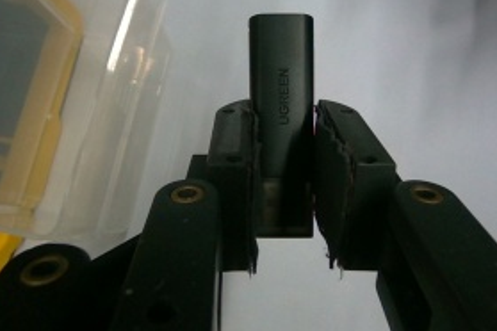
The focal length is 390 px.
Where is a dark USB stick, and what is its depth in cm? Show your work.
Pixel: (280, 31)
Edges: (281, 15), (281, 235)
Size in pixels = 235 - 15 = 220 px
True size ~ 5.4 cm
Depth = focal length * true size / size in pixels = 390 * 5.4 / 220 = 9.6 cm
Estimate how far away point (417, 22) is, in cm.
25.6
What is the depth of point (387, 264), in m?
0.07
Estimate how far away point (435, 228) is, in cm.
6.1
